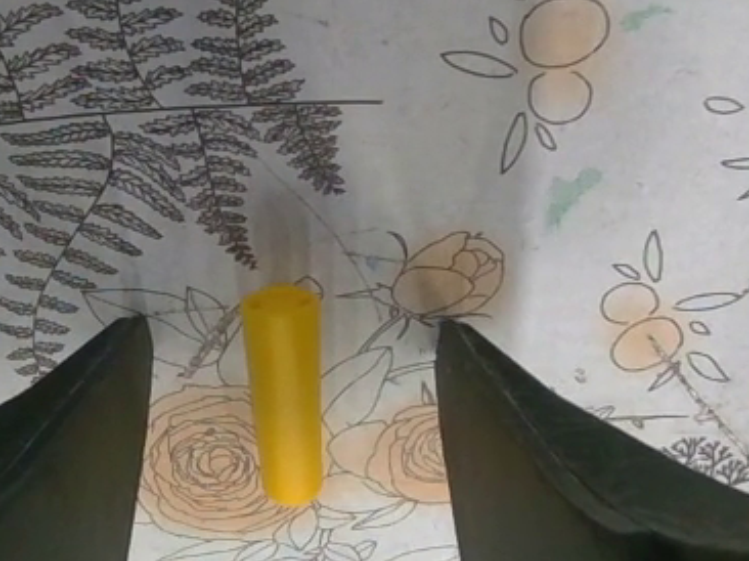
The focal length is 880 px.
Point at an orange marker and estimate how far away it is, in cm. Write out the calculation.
Location: (283, 310)
Opposite edges: (251, 395), (319, 394)
Size in the image = √((319 − 251)² + (395 − 394)²) = 68 px
True size ≈ 1.1 cm
Depth = focal length × true size ÷ size in the image = 880 × 1.1 ÷ 68 = 14.2 cm
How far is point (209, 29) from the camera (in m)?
0.124
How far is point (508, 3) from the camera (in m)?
0.123
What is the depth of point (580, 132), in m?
0.133
